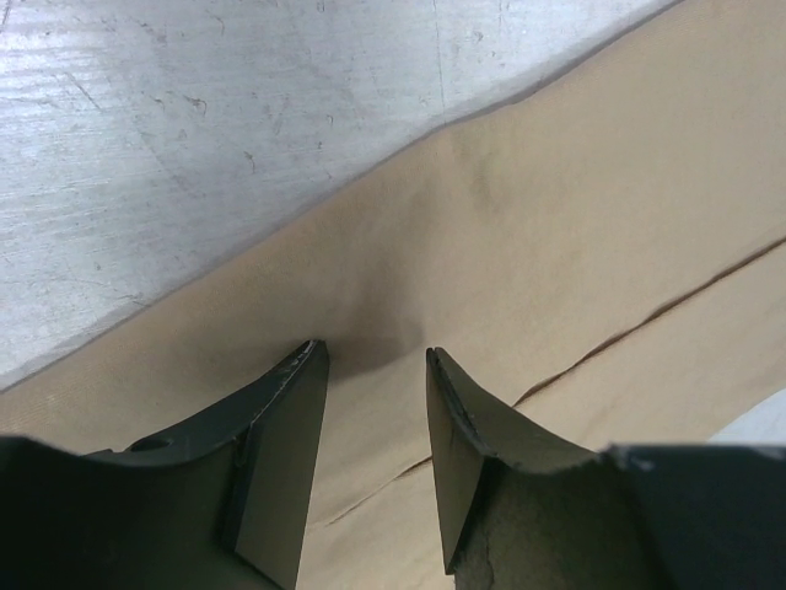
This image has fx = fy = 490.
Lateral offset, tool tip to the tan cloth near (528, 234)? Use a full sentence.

The sideways correction needed to align the end effector with the tan cloth is 5.1 centimetres right.

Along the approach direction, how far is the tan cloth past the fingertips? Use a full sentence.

The axial distance from the jaws to the tan cloth is 4.1 centimetres.

